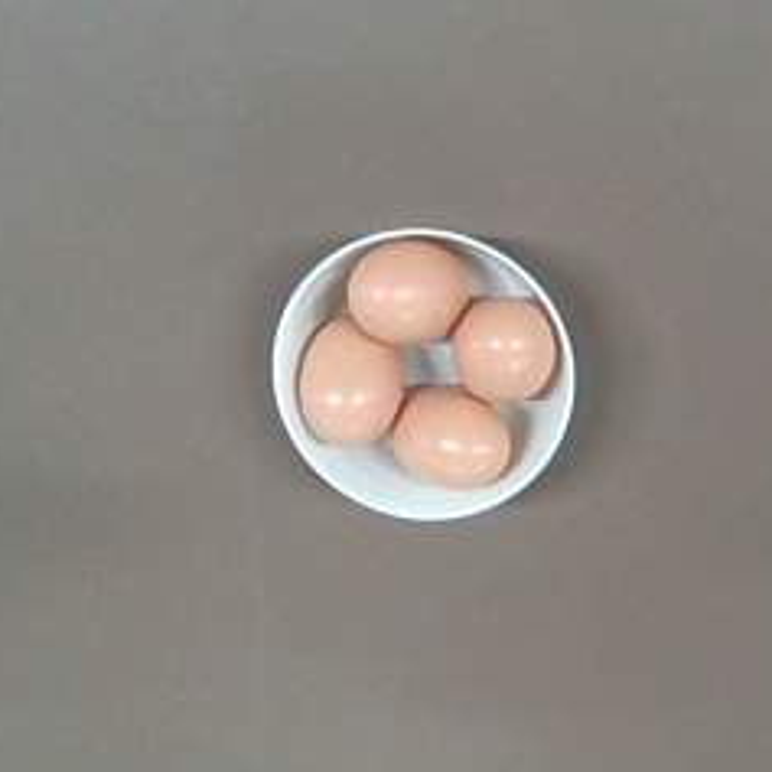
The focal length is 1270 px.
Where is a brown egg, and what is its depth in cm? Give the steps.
Pixel: (451, 441)
Opposite edges: (395, 438), (509, 438)
Size in pixels = 509 - 395 = 114 px
Actual size ≈ 4.6 cm
Distance = focal length * actual size / size in pixels = 1270 * 4.6 / 114 = 51.2 cm
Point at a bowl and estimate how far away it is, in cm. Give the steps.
Pixel: (363, 473)
Opposite edges: (275, 374), (574, 374)
Size in pixels = 574 - 275 = 299 px
Actual size ≈ 12.1 cm
Distance = focal length * actual size / size in pixels = 1270 * 12.1 / 299 = 51.4 cm
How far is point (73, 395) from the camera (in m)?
0.561
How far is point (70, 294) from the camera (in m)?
0.546
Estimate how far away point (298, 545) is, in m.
0.579
